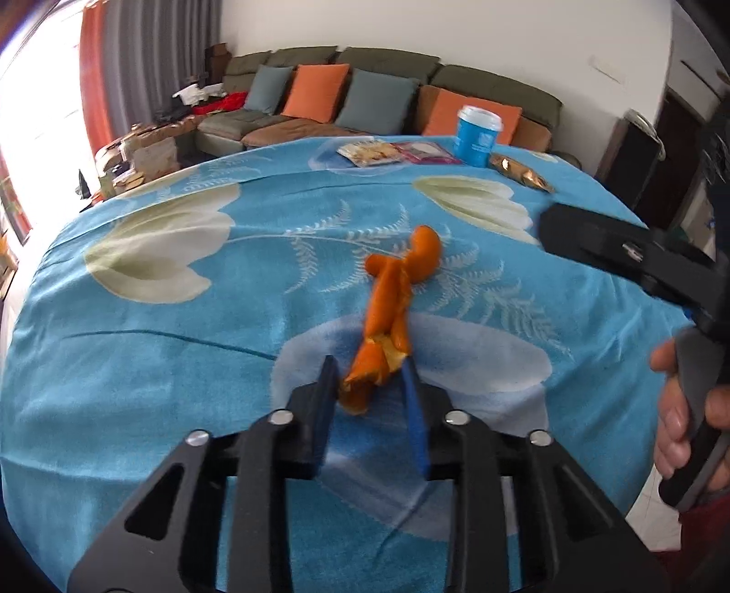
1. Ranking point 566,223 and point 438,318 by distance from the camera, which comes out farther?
point 438,318
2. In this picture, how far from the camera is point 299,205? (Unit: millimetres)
211
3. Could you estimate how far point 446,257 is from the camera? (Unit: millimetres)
187
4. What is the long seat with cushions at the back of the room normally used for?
It is a sofa, normally used for sitting or lounging on.
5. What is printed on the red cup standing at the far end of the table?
The cup is actually blue, not red, with some white markings on it.
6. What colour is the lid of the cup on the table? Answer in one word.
White
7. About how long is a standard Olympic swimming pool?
A standard Olympic swimming pool is 50 metres long.
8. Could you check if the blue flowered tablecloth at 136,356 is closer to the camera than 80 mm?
No
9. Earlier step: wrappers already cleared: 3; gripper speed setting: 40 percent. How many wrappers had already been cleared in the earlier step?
3 wrappers
